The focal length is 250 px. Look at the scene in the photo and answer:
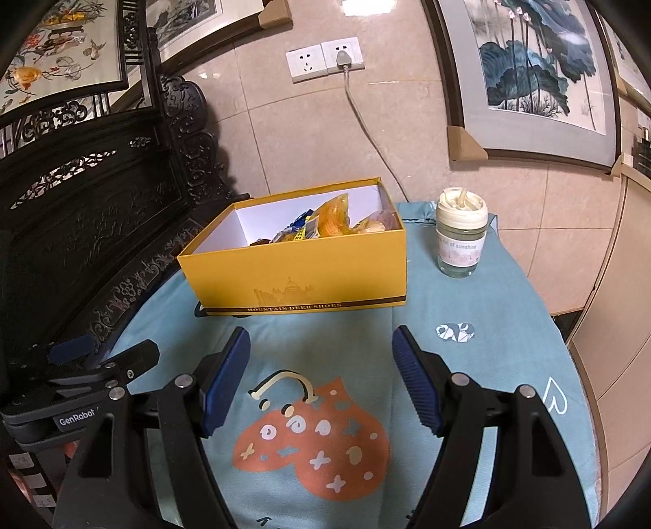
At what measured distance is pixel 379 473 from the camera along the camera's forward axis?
0.160 metres

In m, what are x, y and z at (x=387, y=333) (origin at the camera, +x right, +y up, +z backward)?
(0.083, -0.085, -0.304)

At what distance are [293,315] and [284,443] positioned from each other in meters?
0.192

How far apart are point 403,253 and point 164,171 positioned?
1.946ft

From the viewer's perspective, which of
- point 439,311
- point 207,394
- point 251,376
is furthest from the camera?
point 439,311

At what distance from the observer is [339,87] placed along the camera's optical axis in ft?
1.527

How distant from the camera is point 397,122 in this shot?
0.490m

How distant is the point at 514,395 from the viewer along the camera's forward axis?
0.060m

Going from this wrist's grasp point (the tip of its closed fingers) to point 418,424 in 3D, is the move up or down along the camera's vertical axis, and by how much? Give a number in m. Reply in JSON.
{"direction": "down", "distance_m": 0.116}

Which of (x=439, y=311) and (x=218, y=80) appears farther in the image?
(x=218, y=80)

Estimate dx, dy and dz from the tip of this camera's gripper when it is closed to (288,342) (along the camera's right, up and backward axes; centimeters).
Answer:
(-4.7, -6.6, -19.2)

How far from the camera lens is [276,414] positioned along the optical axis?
23.4 cm

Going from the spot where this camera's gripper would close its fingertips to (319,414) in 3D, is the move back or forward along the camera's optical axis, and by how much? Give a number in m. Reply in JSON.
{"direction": "forward", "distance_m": 0.096}

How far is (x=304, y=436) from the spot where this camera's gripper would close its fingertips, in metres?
0.156

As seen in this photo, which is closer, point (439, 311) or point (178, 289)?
point (439, 311)

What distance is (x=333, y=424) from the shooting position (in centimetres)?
21.3

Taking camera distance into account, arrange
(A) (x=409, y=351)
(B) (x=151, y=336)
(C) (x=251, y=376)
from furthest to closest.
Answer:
(B) (x=151, y=336) → (C) (x=251, y=376) → (A) (x=409, y=351)

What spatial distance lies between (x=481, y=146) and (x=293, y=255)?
0.482m

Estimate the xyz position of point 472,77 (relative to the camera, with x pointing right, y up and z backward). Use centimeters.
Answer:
(32.9, 41.5, -35.7)

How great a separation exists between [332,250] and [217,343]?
8.68 inches

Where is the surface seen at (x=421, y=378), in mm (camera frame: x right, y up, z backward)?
(35, -40, -78)

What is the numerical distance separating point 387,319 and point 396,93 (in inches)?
19.08

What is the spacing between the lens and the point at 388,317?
0.326m

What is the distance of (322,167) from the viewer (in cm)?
58.8

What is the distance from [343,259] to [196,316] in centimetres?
28.8

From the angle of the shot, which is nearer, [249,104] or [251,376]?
[251,376]

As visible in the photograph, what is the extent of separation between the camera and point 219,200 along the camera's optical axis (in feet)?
1.945
